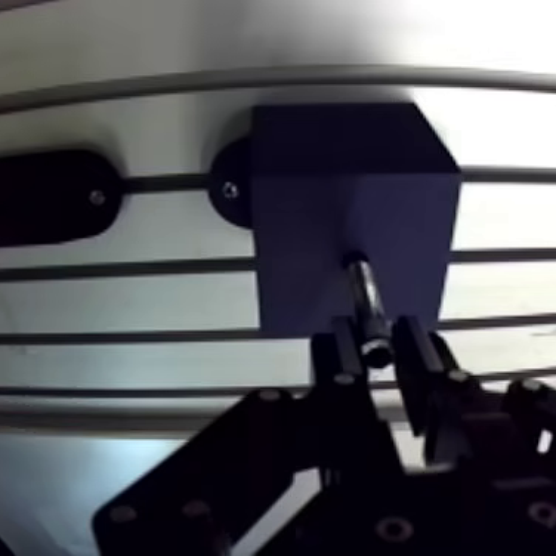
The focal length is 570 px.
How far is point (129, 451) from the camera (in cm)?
38.2
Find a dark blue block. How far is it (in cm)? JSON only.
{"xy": [349, 222], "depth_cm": 20.0}
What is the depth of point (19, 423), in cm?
37.4
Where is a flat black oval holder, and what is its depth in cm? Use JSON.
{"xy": [25, 197], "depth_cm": 25.4}
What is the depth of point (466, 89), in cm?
23.8
